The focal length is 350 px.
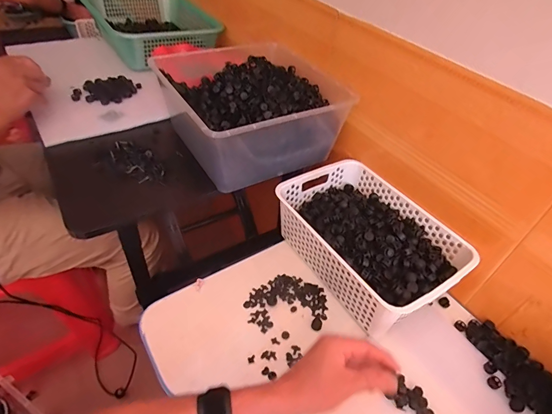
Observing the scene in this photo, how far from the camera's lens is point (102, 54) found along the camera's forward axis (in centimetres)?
118.6

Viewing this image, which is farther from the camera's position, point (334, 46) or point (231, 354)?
point (334, 46)

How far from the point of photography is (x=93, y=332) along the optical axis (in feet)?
3.51

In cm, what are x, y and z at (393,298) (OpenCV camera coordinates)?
(17.1, 13.3, 50.0)

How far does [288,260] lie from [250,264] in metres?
0.07

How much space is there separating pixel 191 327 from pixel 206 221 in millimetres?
278

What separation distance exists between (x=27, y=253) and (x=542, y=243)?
3.087ft

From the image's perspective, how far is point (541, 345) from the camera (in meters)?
0.52

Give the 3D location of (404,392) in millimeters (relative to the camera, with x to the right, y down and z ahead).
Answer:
(180, 259, 482)

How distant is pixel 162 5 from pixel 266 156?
83.6 centimetres

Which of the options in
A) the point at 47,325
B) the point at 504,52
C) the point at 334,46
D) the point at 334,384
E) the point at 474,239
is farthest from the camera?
the point at 504,52

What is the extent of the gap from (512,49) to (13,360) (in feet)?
6.38

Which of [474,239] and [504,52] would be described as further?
[504,52]

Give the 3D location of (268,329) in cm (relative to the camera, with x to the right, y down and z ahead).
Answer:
(-1.2, 19.5, 55.5)

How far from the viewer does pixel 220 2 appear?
3.649 ft

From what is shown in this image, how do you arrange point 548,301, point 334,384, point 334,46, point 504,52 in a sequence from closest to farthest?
point 334,384 < point 548,301 < point 334,46 < point 504,52

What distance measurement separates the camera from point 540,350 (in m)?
0.52

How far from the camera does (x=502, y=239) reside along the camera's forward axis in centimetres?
52.1

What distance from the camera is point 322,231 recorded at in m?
0.61

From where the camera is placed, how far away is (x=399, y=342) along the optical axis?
0.55m

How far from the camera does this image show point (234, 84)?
742 mm

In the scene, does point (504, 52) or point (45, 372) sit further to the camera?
point (504, 52)

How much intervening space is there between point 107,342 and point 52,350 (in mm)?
142
